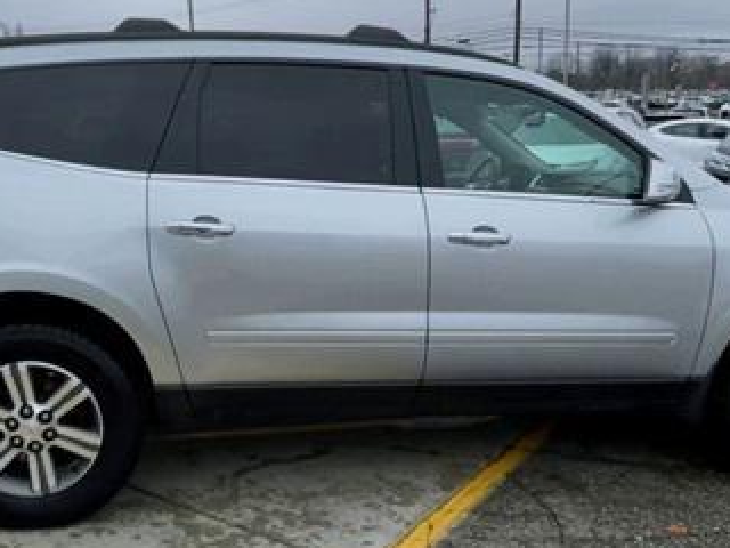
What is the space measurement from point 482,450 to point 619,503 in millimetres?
711

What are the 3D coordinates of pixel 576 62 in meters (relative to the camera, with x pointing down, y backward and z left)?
(-16.64, -68.31, -16.61)

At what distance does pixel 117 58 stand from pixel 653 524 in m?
2.73

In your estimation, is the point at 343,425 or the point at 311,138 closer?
the point at 311,138

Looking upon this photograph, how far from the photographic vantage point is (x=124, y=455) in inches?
127

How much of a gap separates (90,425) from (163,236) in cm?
78

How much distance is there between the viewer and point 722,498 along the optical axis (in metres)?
3.55

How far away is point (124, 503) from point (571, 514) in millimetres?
1796

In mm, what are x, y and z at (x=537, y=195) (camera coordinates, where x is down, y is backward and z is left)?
(-311, -3416, -679)

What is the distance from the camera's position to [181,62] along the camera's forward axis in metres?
3.30

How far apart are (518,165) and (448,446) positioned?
1.40 metres

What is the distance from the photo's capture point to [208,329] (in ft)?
10.4

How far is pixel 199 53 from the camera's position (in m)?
3.32

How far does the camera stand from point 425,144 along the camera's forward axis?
3.36m

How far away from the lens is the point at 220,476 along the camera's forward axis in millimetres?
3734

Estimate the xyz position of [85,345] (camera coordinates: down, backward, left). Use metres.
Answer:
(0.26, -3.11, 1.02)

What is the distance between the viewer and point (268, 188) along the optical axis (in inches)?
126

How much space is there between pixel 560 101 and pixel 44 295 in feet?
7.10

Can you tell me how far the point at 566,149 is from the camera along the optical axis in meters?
3.50

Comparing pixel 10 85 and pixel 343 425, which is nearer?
pixel 10 85
